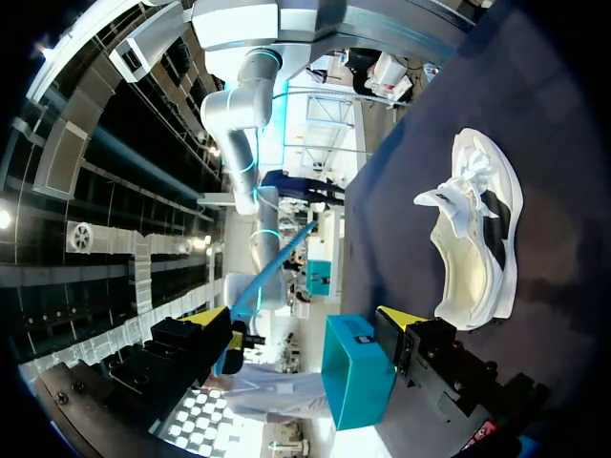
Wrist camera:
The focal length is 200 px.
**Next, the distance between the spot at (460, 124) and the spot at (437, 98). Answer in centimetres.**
10.7

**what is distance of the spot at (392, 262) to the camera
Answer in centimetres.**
54.3

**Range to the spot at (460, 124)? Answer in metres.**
0.250

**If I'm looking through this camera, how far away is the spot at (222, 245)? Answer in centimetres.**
712.9

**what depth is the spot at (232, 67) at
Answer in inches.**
18.4

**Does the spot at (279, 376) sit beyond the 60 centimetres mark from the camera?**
yes

